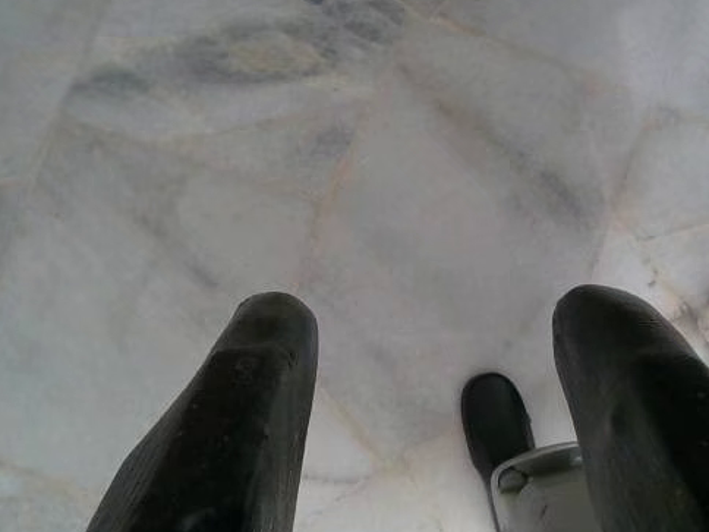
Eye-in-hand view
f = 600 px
**Give me the direct distance from the marble floor at (407,163) to the surface at (331,52).
A. 4.4 inches
B. 6.2 inches**
B.

**Give me the direct distance from the surface at (333,499) to the surface at (525,271).
A. 12.8 inches
B. 8.1 inches**
A.

**Give me the direct distance from the surface at (65,323) to the surface at (635,186).
A. 26.1 inches
B. 56.5 inches**
A.

